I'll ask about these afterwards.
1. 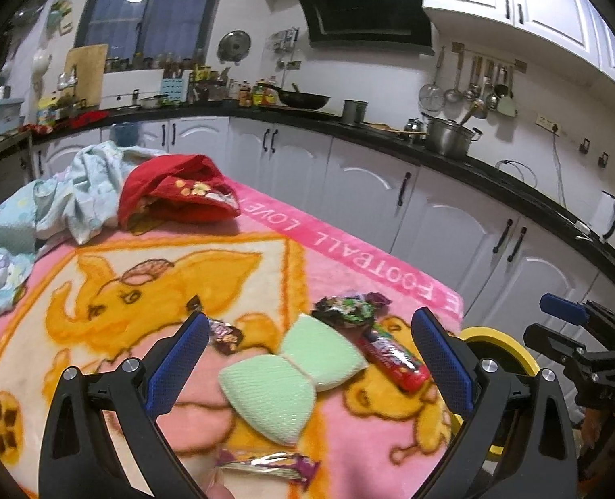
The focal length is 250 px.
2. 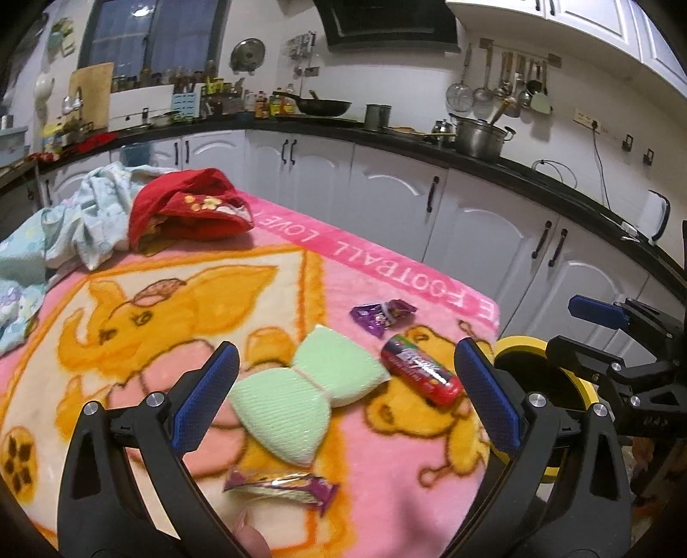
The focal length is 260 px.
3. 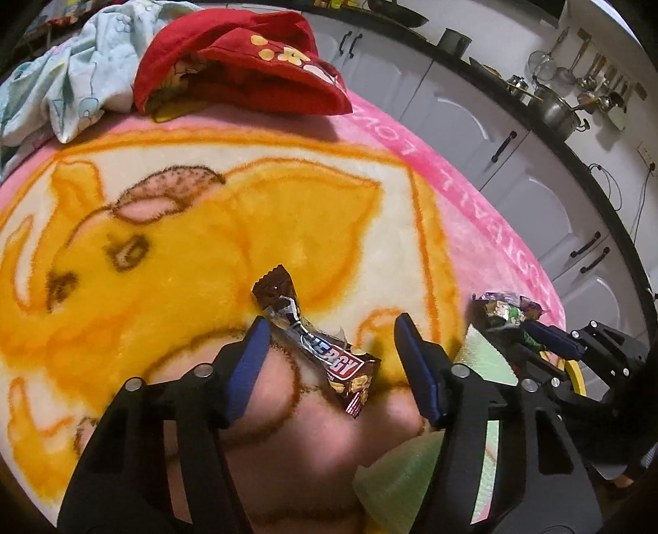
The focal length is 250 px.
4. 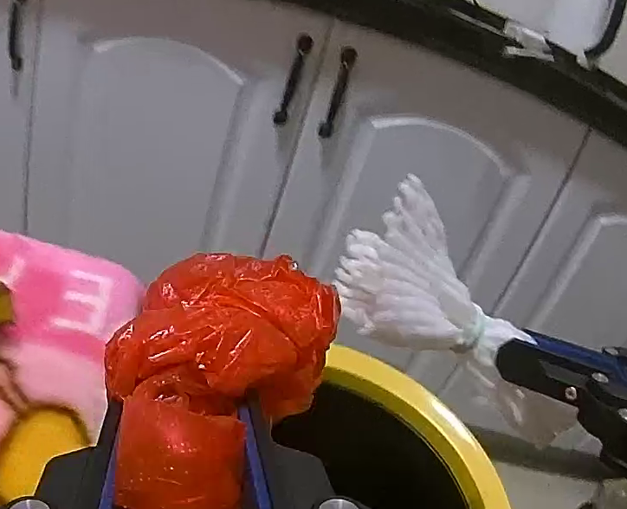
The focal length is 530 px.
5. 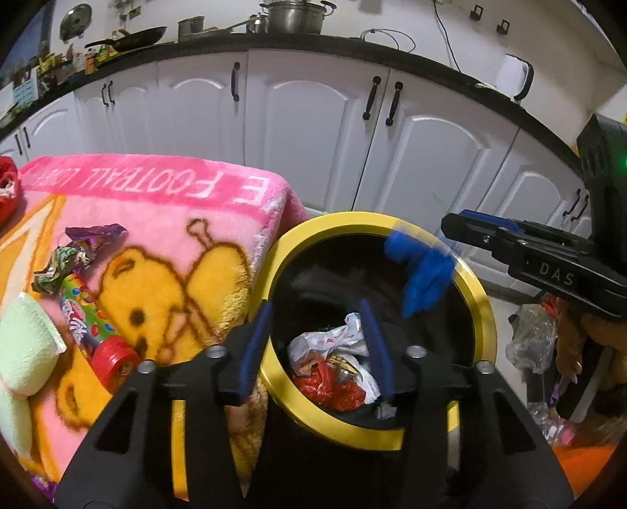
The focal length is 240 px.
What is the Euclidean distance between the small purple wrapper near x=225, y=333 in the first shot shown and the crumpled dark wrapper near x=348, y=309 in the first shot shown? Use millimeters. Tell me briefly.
About 143 millimeters apart.
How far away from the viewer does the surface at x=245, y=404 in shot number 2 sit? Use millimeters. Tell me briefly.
About 173 millimeters.
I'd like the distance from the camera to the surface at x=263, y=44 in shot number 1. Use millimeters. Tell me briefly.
The depth is 1627 millimeters.
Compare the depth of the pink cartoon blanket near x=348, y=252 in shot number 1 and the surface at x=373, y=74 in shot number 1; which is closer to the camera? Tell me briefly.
That's the pink cartoon blanket near x=348, y=252 in shot number 1.
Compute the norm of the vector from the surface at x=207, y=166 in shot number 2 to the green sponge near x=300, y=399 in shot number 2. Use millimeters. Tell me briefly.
Roughly 1488 millimeters.
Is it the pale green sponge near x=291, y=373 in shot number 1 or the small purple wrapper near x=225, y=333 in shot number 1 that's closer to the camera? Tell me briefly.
It looks like the pale green sponge is nearer.
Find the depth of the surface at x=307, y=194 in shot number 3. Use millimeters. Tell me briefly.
The camera is 183 millimeters from the surface at x=307, y=194 in shot number 3.
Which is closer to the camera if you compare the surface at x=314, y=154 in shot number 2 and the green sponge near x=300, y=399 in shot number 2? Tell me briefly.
The green sponge near x=300, y=399 in shot number 2, by the look of it.
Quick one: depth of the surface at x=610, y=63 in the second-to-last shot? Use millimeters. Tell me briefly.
Somewhere near 1123 millimeters.
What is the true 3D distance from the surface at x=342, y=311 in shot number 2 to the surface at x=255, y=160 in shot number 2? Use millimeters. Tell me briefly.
I get 1389 millimeters.
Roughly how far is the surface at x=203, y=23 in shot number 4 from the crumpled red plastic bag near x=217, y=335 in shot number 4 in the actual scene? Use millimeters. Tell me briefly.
Close to 621 millimeters.
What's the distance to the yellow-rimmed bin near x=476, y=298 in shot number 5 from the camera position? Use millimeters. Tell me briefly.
About 236 millimeters from the camera.
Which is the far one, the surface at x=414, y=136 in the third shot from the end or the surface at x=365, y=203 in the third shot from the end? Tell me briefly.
The farther one is the surface at x=414, y=136 in the third shot from the end.
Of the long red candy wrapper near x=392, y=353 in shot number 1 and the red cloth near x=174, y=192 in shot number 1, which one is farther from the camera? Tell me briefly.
The red cloth is further.
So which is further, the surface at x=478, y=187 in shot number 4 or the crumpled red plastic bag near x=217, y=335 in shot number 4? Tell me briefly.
It's the surface at x=478, y=187 in shot number 4.
